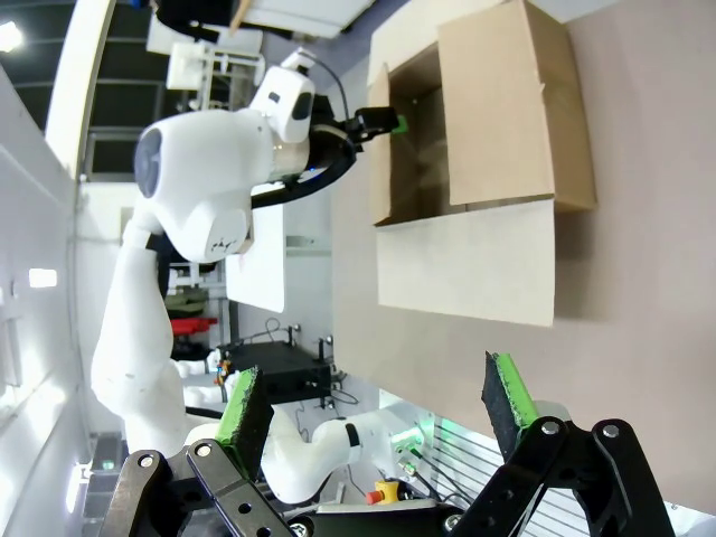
Say which is nearer to the lens: the spot at (308, 142) or the spot at (312, 336). Answer: spot at (308, 142)
Taking depth into account, what's the distance between the spot at (310, 392) and the spot at (468, 301) in centimetres? Answer: 255.8
What's the z-distance of the spot at (310, 392) from the camera in centimetres? Answer: 286.8
How far is the spot at (468, 301) from me, looking through this camera in centimetres? Answer: 48.7
Distance of the spot at (301, 156) from camera < 28 cm? Answer: No
depth of the spot at (538, 17)
In centimetres, please. Answer: 37.7
